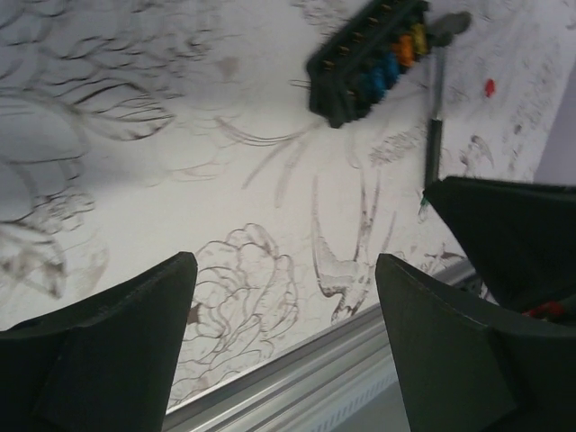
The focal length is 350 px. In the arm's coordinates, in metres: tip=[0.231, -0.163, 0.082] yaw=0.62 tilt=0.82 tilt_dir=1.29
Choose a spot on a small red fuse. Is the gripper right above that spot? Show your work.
Small red fuse: pixel (490, 85)
Going straight down, the gripper lands at: (190, 207)
Gap right in the image ≈ 0.375 m
Gap up in the image ≈ 0.055 m
Image right, in the arm's axes = (cos(yaw), sin(yaw)) = (cos(0.62), sin(0.62)) = (0.814, 0.581)
Image up, in the arm's axes = (-sin(yaw), cos(yaw)) = (-0.581, 0.814)
Move = gap right × image right + gap up × image up = 0.375 × (0.814, 0.581) + 0.055 × (-0.581, 0.814) = (0.273, 0.263) m
New position = tip + move = (0.231, -0.163) + (0.273, 0.263) = (0.504, 0.100) m
Distance to move = √(0.273² + 0.263²) = 0.379 m
Lined up (within 0.02 m)? 0.379 ≥ 0.02, so no
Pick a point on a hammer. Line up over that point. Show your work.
Hammer: pixel (453, 24)
Going straight down, the gripper lands at: (190, 207)
Gap right in the image ≈ 0.236 m
Gap up in the image ≈ 0.108 m
Image right, in the arm's axes = (cos(yaw), sin(yaw)) = (cos(0.62), sin(0.62)) = (0.814, 0.581)
Image up, in the arm's axes = (-sin(yaw), cos(yaw)) = (-0.581, 0.814)
Move = gap right × image right + gap up × image up = 0.236 × (0.814, 0.581) + 0.108 × (-0.581, 0.814) = (0.129, 0.225) m
New position = tip + move = (0.231, -0.163) + (0.129, 0.225) = (0.360, 0.062) m
Distance to move = √(0.129² + 0.225²) = 0.259 m
Lined up before the move (within 0.02 m)? 0.259 ≥ 0.02, so no
